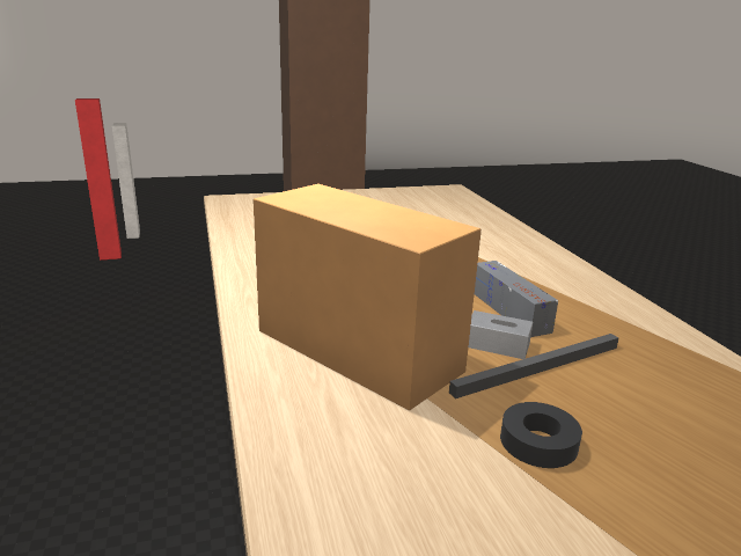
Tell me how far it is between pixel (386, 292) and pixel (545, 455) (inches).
7

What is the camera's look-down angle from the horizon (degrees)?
23

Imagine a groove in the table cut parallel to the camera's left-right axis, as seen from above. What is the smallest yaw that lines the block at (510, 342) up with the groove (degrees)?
21

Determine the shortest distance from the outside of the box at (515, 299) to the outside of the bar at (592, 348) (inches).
2

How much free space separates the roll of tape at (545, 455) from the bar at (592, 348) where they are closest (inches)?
2

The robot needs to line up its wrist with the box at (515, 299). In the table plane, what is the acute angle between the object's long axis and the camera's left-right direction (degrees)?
68

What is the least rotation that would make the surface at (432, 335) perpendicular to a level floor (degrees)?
0

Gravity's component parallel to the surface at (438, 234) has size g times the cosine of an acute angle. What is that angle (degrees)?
90

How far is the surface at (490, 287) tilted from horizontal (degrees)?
90

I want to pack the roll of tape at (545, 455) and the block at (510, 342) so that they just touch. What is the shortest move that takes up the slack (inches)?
4

